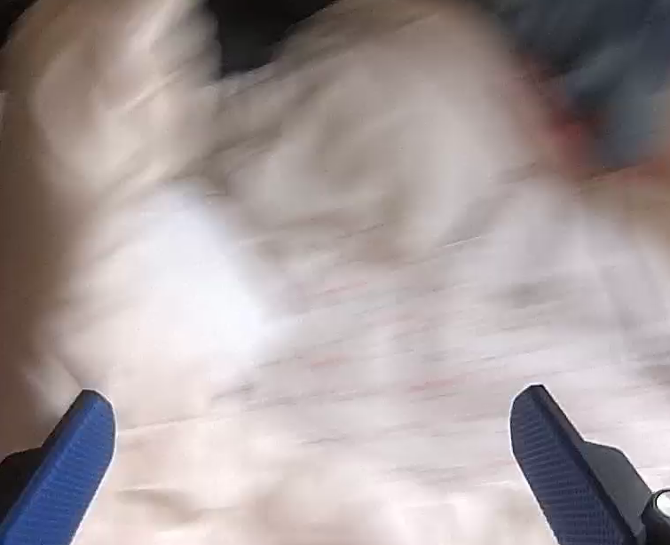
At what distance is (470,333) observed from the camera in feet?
1.45

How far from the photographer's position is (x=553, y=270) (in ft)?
1.70

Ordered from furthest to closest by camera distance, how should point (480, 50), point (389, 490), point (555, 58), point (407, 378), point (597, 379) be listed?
point (555, 58)
point (480, 50)
point (597, 379)
point (407, 378)
point (389, 490)

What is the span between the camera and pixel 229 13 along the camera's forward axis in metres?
0.43

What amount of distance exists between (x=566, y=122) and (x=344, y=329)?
21.46 inches

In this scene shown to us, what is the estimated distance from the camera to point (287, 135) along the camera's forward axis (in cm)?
45.1

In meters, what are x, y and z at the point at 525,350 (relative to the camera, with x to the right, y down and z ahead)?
(0.165, 0.067, 0.452)

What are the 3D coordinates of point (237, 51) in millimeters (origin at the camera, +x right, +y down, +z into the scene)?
(-86, -198, 459)

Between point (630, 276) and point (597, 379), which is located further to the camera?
point (630, 276)

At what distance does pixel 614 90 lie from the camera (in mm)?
678

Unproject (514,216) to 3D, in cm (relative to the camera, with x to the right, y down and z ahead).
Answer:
(18.7, -5.7, 54.9)

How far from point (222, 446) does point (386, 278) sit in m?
0.21

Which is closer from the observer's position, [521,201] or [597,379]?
[597,379]

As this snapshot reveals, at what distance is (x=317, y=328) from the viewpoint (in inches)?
14.76

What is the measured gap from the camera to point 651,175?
2.510 ft

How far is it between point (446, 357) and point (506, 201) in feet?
0.73

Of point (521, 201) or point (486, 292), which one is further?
point (521, 201)

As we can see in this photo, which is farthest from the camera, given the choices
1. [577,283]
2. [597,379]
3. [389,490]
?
[577,283]

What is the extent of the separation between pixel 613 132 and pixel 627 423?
45.8 cm

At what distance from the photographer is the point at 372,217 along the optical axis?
46.2cm

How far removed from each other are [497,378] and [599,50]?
0.52 m

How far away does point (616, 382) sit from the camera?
1.521 feet

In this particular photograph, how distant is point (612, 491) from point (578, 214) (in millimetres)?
576
